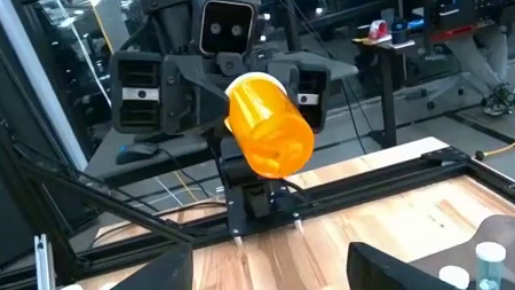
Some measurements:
Judged by distance to the camera, the bottle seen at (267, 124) versus the white cap seen at (490, 250) is closer.
In image terms, to be aligned with the gripper, the white cap seen at (490, 250) must travel to the left.
Which way the bottle moves to reach the white cap seen at (490, 250), left or right in the image: right.
Along the image's vertical axis, the bottle is displaced from the white cap seen at (490, 250) in this direction: up.
